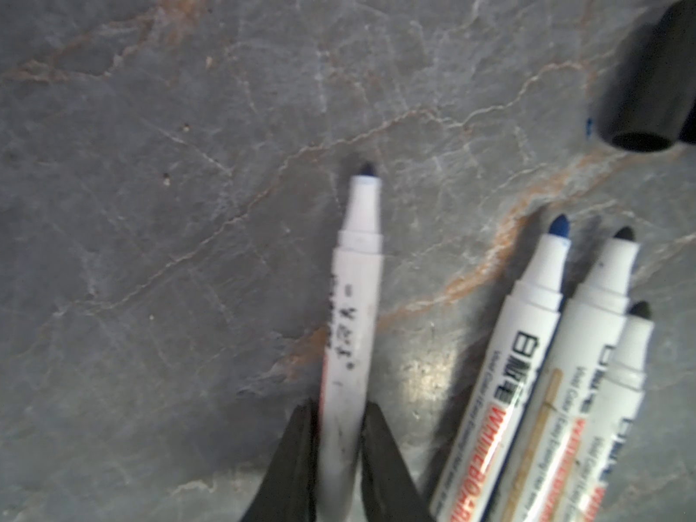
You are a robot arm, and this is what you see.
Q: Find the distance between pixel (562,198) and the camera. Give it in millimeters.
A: 93
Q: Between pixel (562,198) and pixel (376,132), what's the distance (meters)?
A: 0.060
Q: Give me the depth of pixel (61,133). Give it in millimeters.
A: 79
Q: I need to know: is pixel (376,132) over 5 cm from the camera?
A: yes
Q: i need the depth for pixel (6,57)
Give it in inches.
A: 3.0
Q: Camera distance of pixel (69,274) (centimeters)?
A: 8.5
